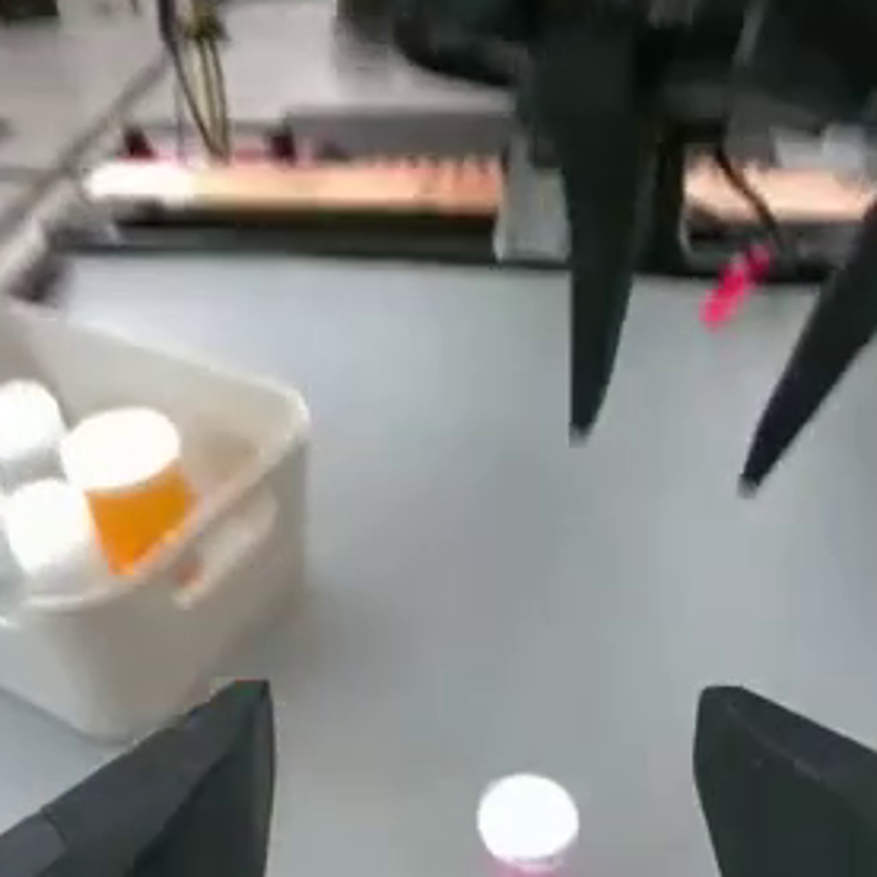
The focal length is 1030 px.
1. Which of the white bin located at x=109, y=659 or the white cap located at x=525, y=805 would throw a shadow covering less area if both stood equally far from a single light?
The white cap.
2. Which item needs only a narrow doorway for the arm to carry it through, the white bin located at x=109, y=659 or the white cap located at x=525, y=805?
The white cap.
